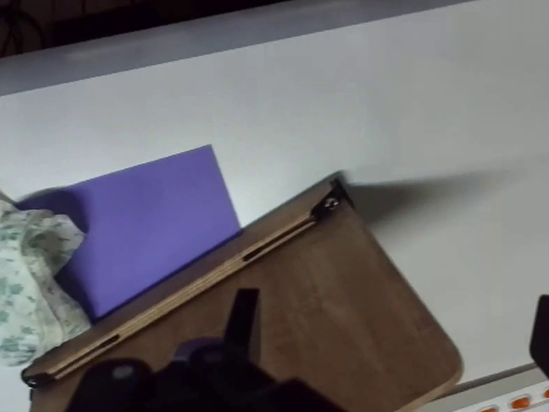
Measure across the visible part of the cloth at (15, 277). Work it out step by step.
Physical size ≈ 17.7 cm
Edges: (11, 203), (21, 363)
Size in the image = √((21 - 11)² + (363 - 203)²) = 160 px
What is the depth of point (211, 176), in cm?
53.8
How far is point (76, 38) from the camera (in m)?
1.124
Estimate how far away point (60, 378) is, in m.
0.539
